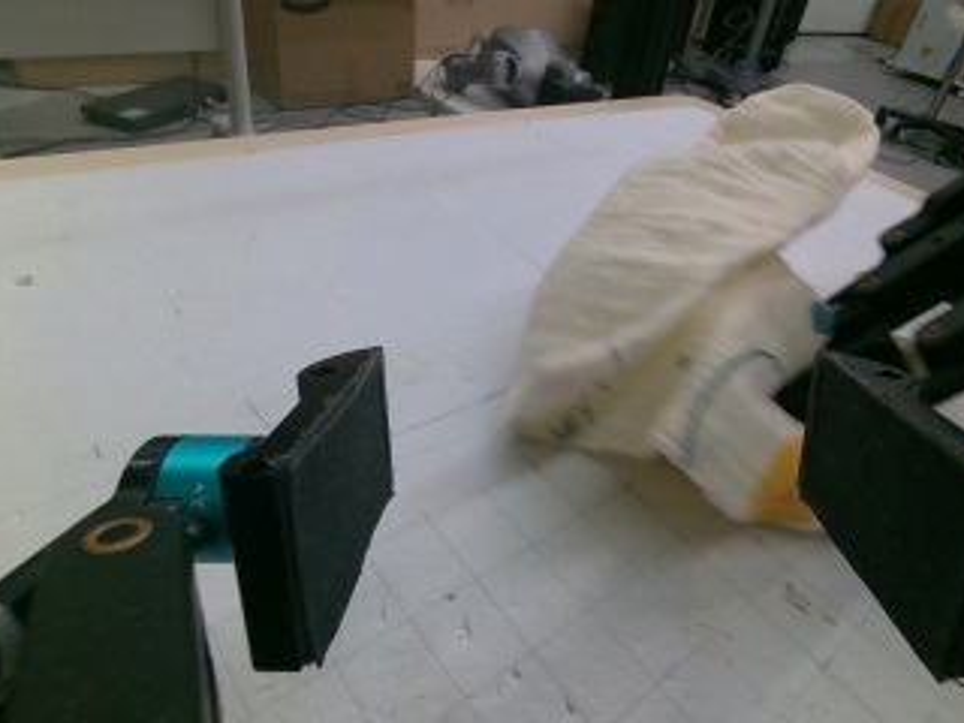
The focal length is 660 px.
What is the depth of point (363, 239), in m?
0.303
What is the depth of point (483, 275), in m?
0.293
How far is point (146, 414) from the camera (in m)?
0.197
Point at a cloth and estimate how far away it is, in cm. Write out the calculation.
Location: (667, 332)
Edges: (554, 265), (809, 308)
Apparent size = sqrt((809 - 554)^2 + (308 - 265)^2) = 259 px
Actual size: about 7.9 cm
Depth = focal length * actual size / apparent size = 660 * 7.9 / 259 = 20.1 cm
